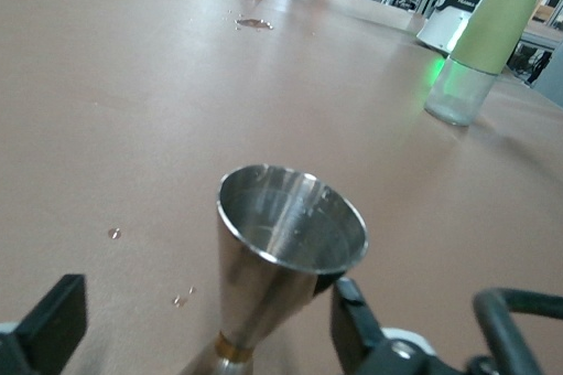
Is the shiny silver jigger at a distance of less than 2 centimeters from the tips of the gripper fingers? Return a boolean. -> False
